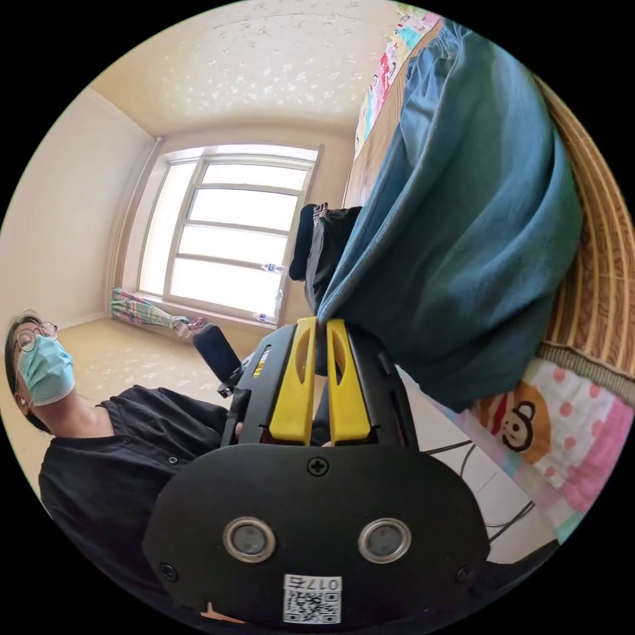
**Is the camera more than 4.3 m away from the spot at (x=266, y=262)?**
no

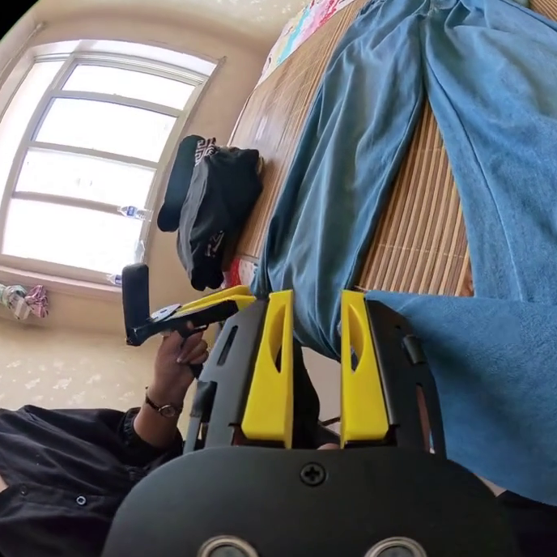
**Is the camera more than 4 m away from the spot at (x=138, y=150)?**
no

